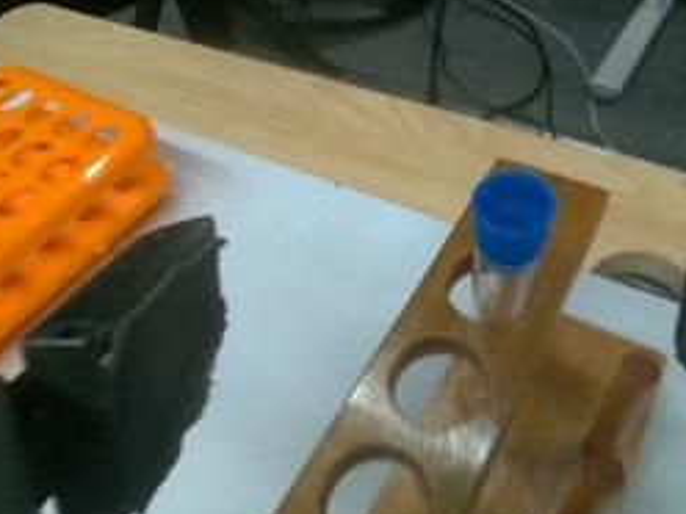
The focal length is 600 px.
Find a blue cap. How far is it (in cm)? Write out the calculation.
Pixel: (513, 200)
Edges: (513, 172), (513, 266)
Apparent size = 266 - 172 = 94 px
Real size ~ 1.9 cm
Distance from the camera = focal length * real size / apparent size = 600 * 1.9 / 94 = 12.1 cm
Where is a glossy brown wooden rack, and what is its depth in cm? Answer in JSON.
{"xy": [568, 407], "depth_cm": 20.2}
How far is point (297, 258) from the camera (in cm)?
27.7
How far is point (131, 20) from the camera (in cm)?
144.2
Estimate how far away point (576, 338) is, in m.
0.219
